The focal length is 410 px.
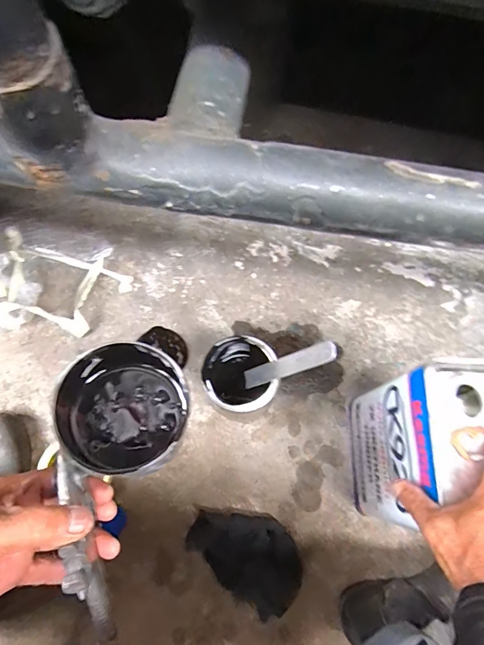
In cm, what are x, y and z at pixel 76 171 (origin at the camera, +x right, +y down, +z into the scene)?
(-9.6, -8.8, 23.9)

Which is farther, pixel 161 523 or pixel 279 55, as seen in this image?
pixel 279 55

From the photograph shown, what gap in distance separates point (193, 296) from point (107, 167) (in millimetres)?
447

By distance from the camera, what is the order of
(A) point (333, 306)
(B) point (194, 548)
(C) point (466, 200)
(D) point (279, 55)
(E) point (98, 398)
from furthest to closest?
(D) point (279, 55), (A) point (333, 306), (B) point (194, 548), (E) point (98, 398), (C) point (466, 200)

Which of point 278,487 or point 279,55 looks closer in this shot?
point 278,487

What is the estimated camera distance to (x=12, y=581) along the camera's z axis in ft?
0.96

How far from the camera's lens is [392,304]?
2.263 feet

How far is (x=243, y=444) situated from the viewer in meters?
0.60

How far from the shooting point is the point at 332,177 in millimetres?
238

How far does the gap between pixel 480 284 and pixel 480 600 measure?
0.55 meters

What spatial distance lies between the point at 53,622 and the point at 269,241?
63.1cm

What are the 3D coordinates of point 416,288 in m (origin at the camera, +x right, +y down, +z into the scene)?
(0.297, -0.058, 0.702)

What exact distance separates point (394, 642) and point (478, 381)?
0.861 ft

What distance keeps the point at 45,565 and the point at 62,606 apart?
30.8 cm

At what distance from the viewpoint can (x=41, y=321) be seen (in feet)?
2.10

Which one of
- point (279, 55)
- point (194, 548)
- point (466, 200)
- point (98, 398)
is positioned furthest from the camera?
point (279, 55)

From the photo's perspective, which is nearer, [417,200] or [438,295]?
[417,200]

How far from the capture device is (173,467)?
0.59 metres

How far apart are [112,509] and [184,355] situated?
0.33 metres

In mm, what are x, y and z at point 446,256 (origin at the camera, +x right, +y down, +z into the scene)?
(357, -116, 718)

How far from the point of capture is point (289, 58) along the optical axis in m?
0.81

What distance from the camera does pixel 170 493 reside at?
577 mm

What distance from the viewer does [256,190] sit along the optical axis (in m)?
0.24
